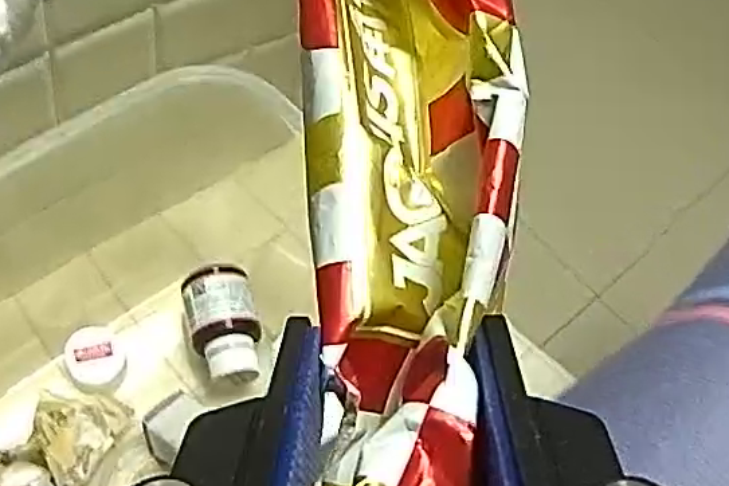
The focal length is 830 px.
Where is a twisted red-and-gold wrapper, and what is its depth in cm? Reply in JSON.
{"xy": [404, 7], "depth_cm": 13.3}
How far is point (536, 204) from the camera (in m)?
1.247
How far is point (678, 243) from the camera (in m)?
1.255
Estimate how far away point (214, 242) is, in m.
0.557
